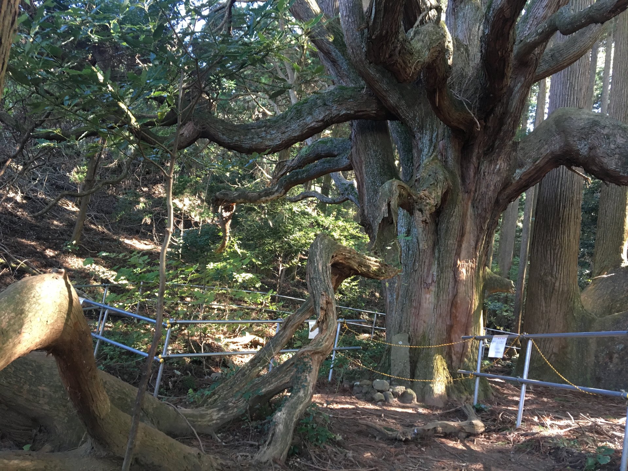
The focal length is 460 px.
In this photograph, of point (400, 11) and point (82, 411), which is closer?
point (82, 411)

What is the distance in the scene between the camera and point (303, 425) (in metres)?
4.19

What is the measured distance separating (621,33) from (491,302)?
906 cm

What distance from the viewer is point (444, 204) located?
287 inches

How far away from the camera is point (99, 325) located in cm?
663

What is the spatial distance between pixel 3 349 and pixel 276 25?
8.26 feet

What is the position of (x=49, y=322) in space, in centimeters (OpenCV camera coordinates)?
(-118, 39, 204)

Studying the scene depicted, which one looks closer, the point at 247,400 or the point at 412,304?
the point at 247,400

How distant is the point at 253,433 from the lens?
3.98 metres

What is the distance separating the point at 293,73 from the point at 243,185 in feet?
11.4

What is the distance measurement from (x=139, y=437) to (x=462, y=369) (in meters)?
5.59

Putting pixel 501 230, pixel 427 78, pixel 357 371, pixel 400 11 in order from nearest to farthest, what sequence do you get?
pixel 400 11, pixel 427 78, pixel 357 371, pixel 501 230

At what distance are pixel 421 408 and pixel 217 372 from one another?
312 centimetres

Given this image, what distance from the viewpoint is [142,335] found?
21.5ft

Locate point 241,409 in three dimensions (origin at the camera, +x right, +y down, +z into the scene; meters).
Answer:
(-0.64, 1.56, 4.07)

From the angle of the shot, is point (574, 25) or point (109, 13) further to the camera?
point (574, 25)

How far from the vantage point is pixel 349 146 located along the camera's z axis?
339 inches

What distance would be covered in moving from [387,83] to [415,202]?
1.92 meters

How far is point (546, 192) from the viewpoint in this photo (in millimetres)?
9461

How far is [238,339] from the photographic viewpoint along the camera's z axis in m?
7.89

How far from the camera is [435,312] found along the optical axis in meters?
7.15

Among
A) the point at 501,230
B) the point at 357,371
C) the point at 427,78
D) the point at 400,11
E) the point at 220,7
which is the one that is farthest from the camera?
the point at 501,230

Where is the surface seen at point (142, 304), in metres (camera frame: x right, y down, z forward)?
(-3.39, 1.36, 9.02)
